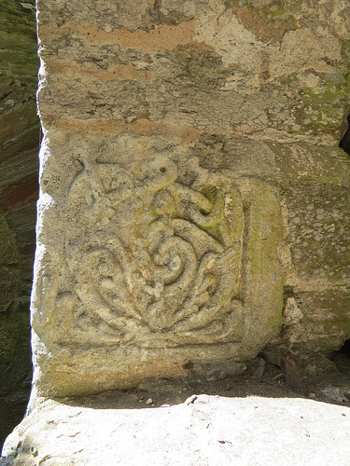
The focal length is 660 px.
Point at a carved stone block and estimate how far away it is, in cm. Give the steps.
Location: (150, 265)
Opposite edges: (40, 287), (281, 237)
Size in the image = √((281 - 40)² + (287 - 237)²) = 246 px
Real size ≈ 38.0 cm
Distance = focal length · real size / size in the image = 660 · 38.0 / 246 = 102.0 cm
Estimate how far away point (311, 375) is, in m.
1.084
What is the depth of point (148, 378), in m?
1.026
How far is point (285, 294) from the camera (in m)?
1.099
